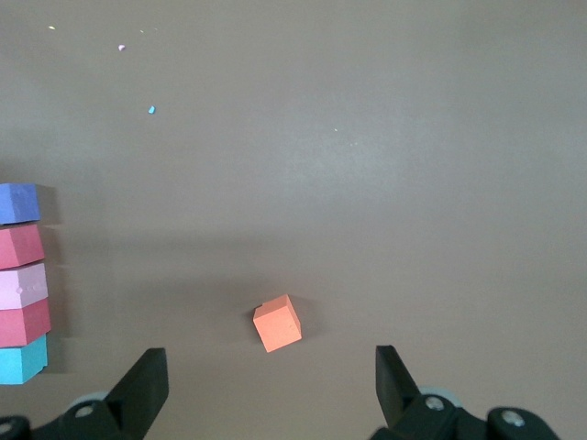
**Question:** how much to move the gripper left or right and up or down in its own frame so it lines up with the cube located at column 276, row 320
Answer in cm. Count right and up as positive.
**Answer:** -1.6, -14.1

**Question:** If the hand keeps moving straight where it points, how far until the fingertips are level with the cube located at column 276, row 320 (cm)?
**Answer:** 38.2

